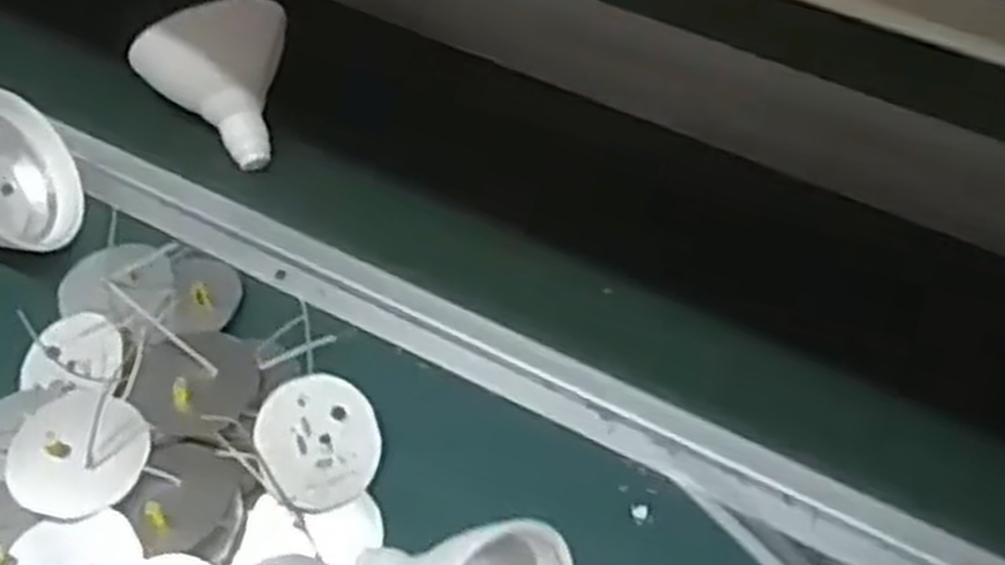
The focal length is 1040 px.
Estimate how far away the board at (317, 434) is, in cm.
59.8
